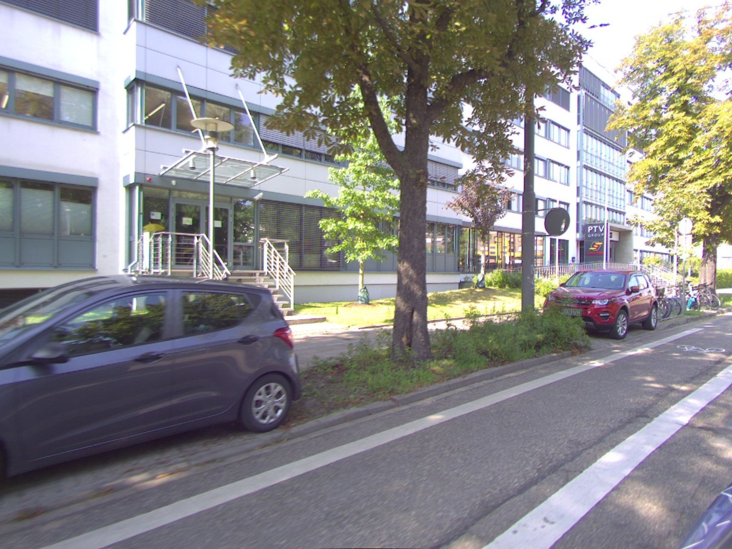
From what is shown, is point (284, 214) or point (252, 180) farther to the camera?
point (284, 214)

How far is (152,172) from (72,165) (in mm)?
2541

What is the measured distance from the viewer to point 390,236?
21.7m

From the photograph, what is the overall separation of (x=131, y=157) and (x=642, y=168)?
21904 millimetres

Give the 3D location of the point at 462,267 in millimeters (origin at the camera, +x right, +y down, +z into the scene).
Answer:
(6583, -468, 31013)

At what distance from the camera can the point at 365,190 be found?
53.2 feet

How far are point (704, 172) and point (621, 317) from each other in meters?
14.7

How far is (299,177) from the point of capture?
58.5ft

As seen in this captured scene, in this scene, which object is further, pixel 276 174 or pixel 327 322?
pixel 276 174

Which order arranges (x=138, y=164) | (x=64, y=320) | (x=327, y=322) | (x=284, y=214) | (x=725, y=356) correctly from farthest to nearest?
(x=284, y=214)
(x=138, y=164)
(x=327, y=322)
(x=725, y=356)
(x=64, y=320)

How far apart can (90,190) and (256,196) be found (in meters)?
5.17

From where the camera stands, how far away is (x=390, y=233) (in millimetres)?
21677

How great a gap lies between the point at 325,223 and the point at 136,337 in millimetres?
12305

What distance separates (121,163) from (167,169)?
2.24 metres

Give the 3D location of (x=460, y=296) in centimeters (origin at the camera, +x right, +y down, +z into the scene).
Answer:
(394, 87, 1891)

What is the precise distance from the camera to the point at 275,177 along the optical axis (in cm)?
1713

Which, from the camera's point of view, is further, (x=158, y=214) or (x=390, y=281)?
(x=390, y=281)

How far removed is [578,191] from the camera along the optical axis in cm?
3961

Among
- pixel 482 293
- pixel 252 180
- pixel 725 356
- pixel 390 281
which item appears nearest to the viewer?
pixel 725 356

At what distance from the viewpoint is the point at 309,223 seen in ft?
61.2

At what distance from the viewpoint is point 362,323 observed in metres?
12.0

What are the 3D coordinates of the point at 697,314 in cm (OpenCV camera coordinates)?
(1181, 138, 1605)

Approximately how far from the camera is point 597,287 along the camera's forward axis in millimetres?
11437
